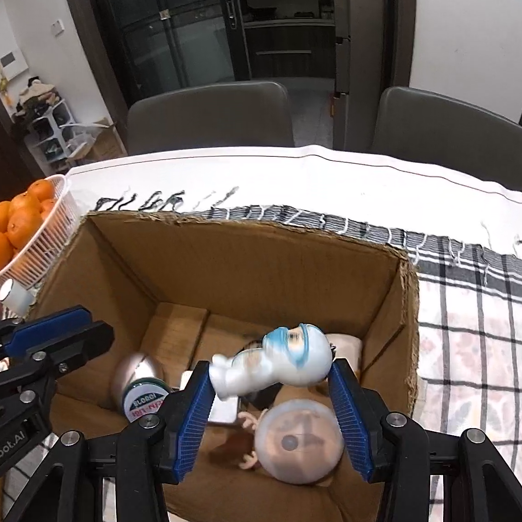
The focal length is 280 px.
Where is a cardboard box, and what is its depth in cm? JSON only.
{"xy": [183, 290], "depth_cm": 25.6}
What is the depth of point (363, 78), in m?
1.040
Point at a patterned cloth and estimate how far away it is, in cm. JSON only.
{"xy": [508, 359], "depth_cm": 22.9}
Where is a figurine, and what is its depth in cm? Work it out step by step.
Position in the image: (297, 355)
Edges: (209, 369), (332, 350)
Apparent span = sqrt((332 - 209)**2 + (369 - 350)**2) = 124 px
Real span ~ 5.0 cm
Depth = focal length * real span / apparent span = 280 * 5.0 / 124 = 11.3 cm
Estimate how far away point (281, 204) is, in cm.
37.5
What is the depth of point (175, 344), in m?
0.271
